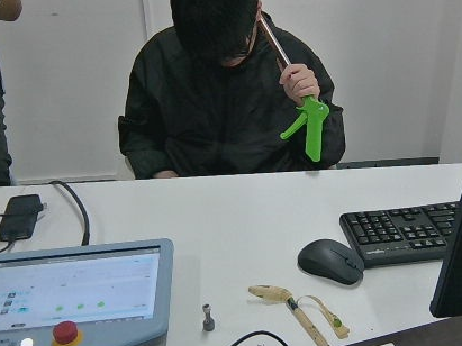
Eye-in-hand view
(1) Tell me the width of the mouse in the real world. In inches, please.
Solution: 2.4 inches
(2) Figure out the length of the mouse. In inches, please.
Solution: 4.0 inches
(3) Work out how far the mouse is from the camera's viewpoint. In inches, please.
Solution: 31.7 inches
